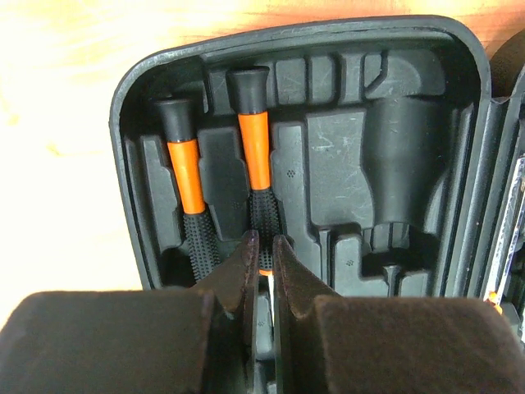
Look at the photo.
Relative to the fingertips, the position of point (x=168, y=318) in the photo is lower.
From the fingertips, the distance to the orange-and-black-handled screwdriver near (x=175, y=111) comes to 0.069m.
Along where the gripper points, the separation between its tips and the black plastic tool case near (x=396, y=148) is 0.029m.
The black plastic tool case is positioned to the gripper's right.
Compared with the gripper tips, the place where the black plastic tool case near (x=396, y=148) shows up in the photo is higher.
